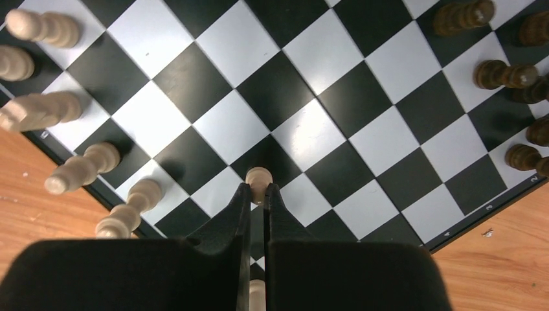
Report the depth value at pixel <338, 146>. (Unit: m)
0.165
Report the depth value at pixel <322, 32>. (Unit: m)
0.145
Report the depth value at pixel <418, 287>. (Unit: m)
0.030
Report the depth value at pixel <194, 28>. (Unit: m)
0.142
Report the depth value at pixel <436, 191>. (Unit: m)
0.177
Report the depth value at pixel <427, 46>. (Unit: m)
0.149
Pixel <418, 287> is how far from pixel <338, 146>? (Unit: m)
0.138
